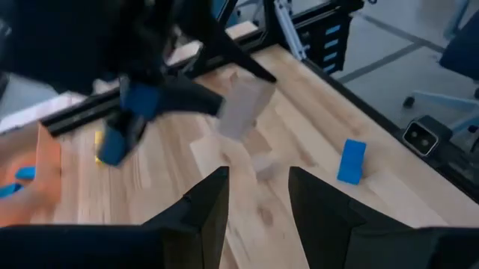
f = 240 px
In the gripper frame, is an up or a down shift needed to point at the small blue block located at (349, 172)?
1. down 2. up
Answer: 1
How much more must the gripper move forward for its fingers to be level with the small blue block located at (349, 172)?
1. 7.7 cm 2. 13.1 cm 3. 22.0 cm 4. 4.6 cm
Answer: 3
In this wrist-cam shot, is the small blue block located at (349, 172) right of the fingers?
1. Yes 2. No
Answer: 1
